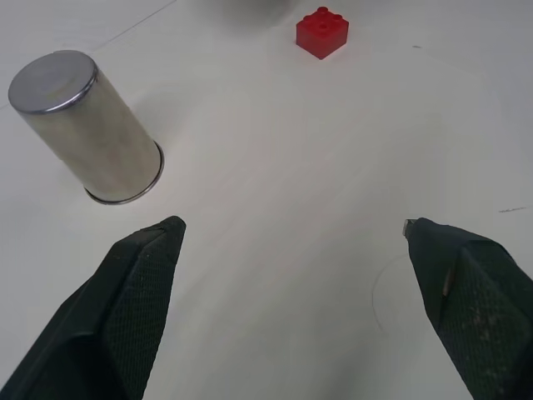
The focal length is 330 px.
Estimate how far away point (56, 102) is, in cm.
16.1
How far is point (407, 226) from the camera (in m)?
0.11
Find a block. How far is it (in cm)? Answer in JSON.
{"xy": [322, 34], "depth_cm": 26.1}
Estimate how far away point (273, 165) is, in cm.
23.1
